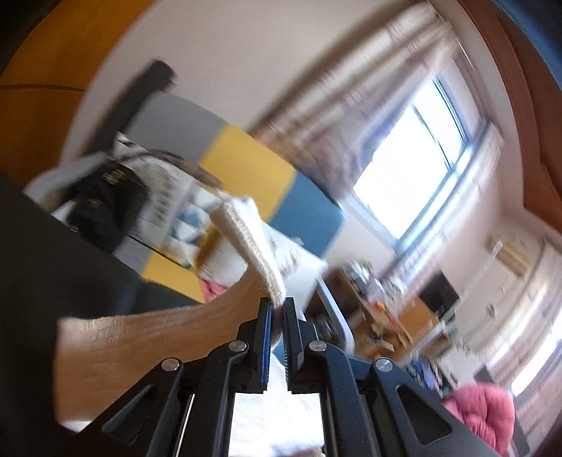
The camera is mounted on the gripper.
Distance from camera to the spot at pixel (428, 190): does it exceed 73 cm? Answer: Yep.
